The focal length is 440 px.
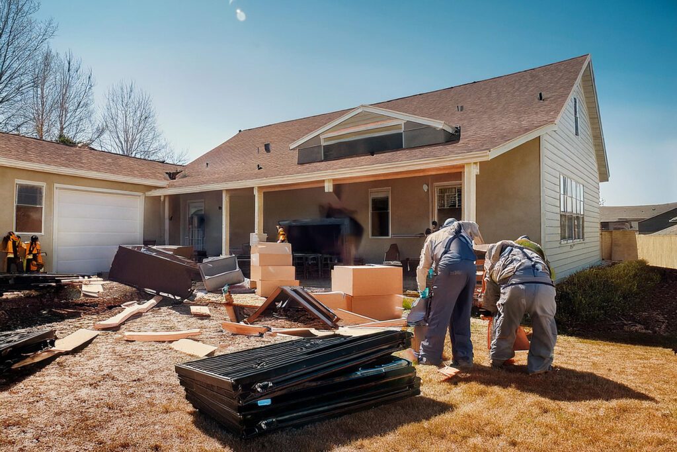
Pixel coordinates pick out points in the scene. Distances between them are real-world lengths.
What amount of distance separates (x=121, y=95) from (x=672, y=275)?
109 ft

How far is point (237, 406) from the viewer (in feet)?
9.68

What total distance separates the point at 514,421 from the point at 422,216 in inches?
385

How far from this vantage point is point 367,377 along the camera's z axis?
352cm

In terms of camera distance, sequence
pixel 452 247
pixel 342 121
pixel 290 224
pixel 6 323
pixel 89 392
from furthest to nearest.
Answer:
pixel 290 224, pixel 342 121, pixel 6 323, pixel 452 247, pixel 89 392

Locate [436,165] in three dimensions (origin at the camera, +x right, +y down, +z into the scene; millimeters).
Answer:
(2058, -1284, 9289)

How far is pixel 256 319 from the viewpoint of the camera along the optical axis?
6.89 m

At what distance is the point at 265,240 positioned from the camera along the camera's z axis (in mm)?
12859

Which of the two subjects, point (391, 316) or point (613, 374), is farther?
point (391, 316)

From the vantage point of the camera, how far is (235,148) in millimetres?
17922

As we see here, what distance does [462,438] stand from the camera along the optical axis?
2973mm

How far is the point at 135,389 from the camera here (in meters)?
3.85

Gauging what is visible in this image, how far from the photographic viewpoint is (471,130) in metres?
11.0

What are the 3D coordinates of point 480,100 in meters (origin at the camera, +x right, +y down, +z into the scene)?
(4.23, -3.71, 13.07)

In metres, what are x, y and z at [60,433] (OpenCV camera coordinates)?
(-1.89, 1.41, 2.99)

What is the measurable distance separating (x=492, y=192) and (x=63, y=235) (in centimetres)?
1190

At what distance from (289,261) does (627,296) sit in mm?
7748

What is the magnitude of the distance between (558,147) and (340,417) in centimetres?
1066

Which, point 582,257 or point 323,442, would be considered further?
point 582,257

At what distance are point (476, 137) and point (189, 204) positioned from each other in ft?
39.0

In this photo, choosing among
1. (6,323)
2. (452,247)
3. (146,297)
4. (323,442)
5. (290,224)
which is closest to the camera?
(323,442)

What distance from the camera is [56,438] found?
2910mm

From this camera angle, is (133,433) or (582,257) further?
(582,257)
